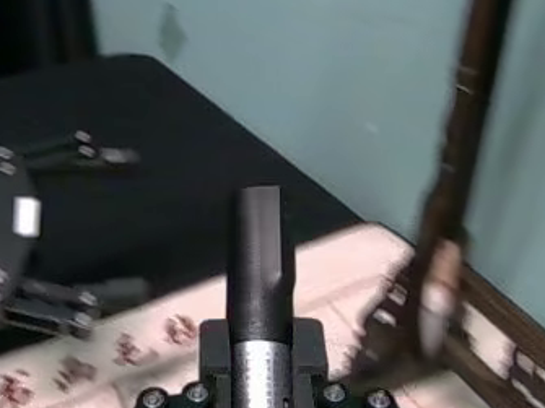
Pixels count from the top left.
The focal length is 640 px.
**From the camera's point of view, is the spot at (532, 197) or the spot at (142, 130) farther away?**
the spot at (142, 130)

**From the camera's point of view, is the spot at (425, 371) or the spot at (254, 34) farther away?**
the spot at (254, 34)

**From the camera's point of view, is the spot at (527, 39) or the spot at (166, 108) farther away?**
the spot at (166, 108)

**Guess how far the spot at (124, 75) is from the lens. A rough figure will do.**
650 mm

**Estimate how far the spot at (425, 371) lies from the spot at (166, 108) in the physical scene. A rough figure will do.**
347 mm

**If you stretched a string from the spot at (124, 75) straight to the spot at (254, 34), how long would it be? A rough figure will do.**
163 mm

**Find the distance between the spot at (527, 39) and the spot at (142, 130). A rough figure will do.**
348 mm

